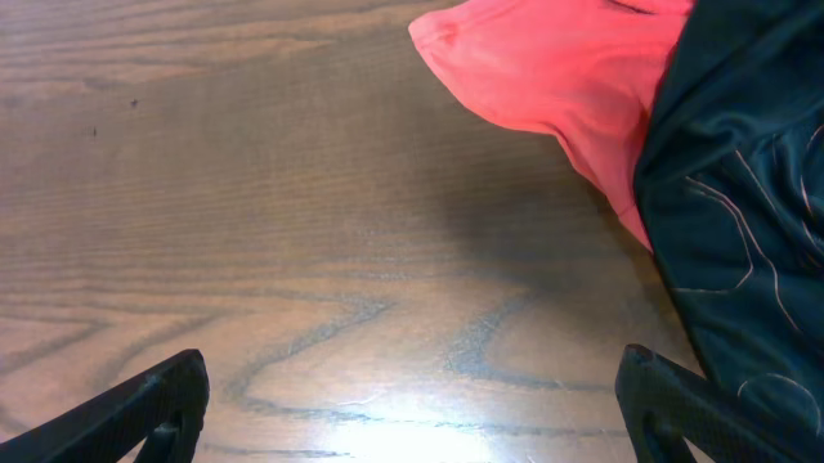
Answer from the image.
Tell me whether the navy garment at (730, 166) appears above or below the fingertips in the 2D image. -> In the 2D image, the navy garment at (730, 166) is above the fingertips.
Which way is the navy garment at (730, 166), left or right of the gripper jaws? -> That's right.
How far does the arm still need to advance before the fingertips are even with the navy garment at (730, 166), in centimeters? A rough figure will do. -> Around 12 centimeters forward.
